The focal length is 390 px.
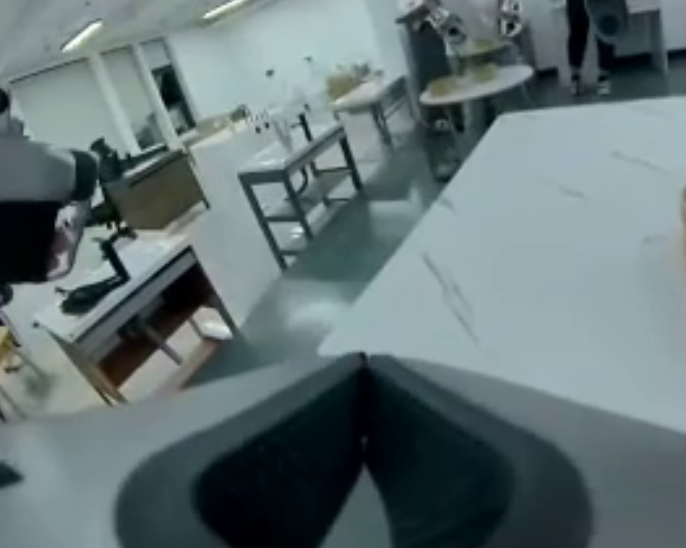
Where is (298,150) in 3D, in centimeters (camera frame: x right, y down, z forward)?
(-26.0, -68.9, 214.0)

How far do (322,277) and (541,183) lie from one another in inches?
61.88

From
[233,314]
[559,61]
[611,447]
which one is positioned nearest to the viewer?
[611,447]

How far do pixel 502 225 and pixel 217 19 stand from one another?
6.23 metres

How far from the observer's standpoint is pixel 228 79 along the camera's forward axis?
17.563ft

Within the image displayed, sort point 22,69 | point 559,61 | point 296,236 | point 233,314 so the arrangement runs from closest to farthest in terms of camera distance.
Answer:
point 233,314, point 296,236, point 559,61, point 22,69

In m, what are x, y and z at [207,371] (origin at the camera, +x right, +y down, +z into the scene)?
(-0.573, 0.430, 1.697)

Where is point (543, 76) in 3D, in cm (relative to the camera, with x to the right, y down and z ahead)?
(202.6, -188.3, 327.1)

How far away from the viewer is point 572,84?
2705 mm

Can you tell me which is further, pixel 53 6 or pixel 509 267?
pixel 53 6

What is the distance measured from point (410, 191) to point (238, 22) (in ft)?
14.64

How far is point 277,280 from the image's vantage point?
6.999 ft

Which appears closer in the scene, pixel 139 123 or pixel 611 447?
pixel 611 447

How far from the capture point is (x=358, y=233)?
2.28 m

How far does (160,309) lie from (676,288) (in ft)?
6.24

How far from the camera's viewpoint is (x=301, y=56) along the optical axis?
5.04 metres

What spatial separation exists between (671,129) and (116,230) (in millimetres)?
4711

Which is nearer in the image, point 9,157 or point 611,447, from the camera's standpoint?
point 611,447

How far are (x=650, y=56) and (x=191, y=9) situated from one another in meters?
5.88

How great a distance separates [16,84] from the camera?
4327 mm

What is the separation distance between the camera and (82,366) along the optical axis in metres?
1.42

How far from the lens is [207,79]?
5.31 m

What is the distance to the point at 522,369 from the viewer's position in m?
0.30
